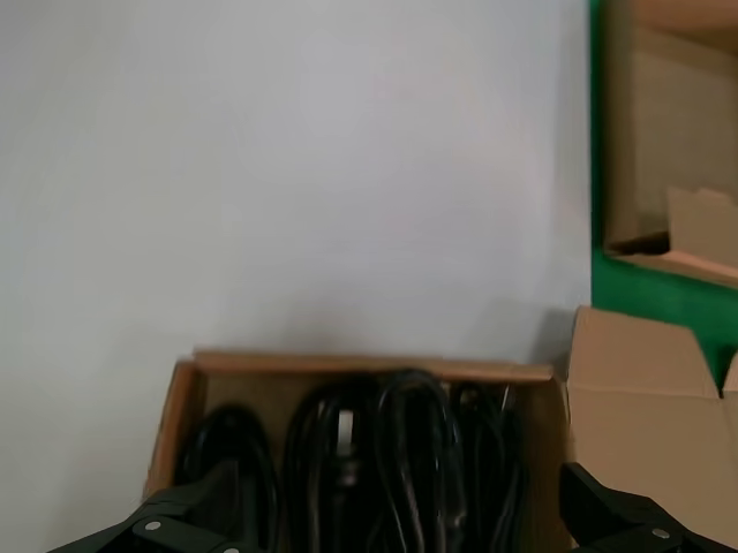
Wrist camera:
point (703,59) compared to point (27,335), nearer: point (27,335)
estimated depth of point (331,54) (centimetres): 29.6
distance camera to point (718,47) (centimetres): 41.3
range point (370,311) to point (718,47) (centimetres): 42.6
